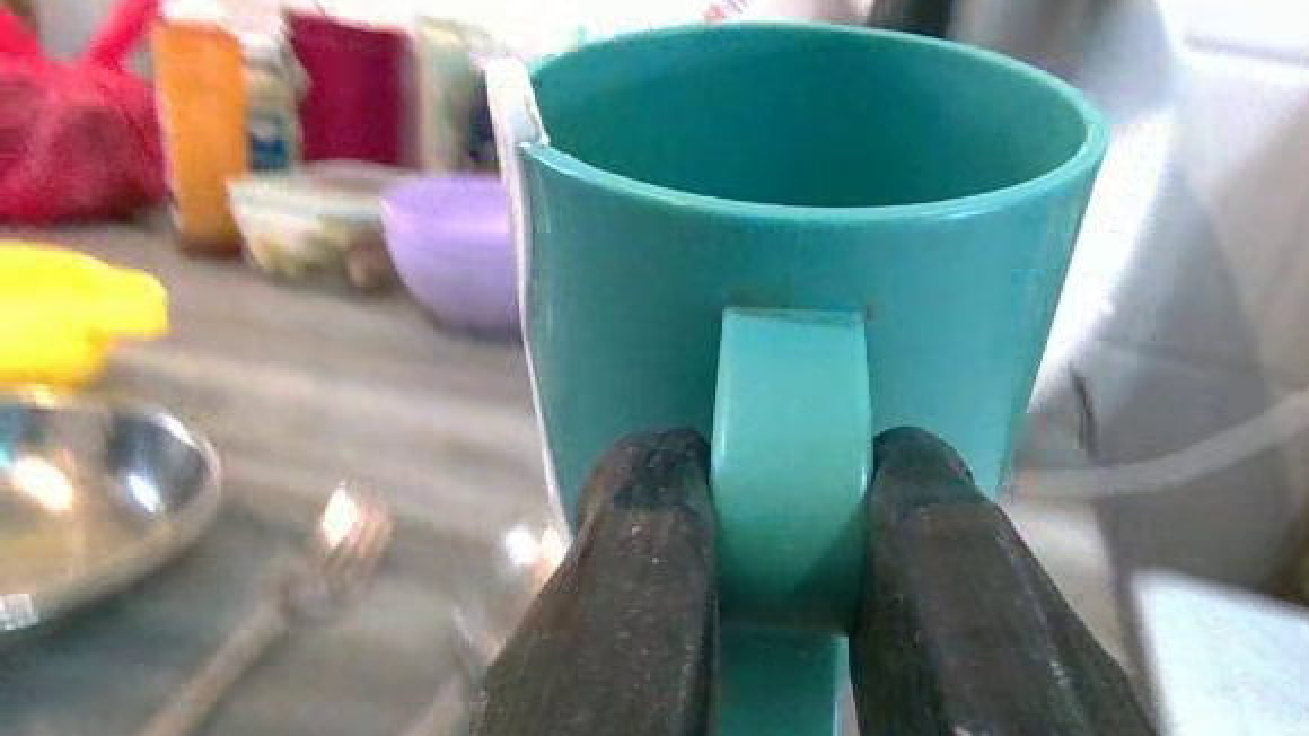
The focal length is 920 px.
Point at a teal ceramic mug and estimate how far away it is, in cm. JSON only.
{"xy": [795, 233], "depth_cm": 9.2}
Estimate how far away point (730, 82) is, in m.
0.157
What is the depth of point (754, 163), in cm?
16.6
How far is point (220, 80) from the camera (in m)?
0.593
